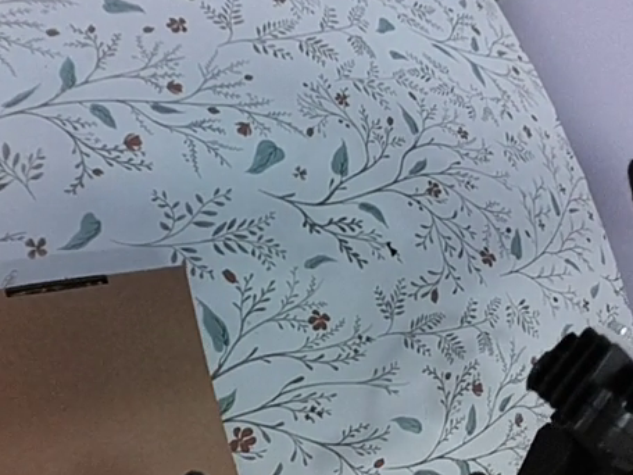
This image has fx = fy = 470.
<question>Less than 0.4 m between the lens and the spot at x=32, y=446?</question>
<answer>Yes.</answer>
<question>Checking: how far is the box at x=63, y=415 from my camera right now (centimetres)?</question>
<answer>It's about 17.6 cm away.</answer>
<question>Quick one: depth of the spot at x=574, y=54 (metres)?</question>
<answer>Close to 0.594 m.</answer>
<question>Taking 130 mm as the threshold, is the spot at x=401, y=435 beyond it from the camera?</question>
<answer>Yes.</answer>
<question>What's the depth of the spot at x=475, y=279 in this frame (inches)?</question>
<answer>That's 14.7 in.</answer>
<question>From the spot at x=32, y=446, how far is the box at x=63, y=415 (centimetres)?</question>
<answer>roughly 2.0 cm</answer>
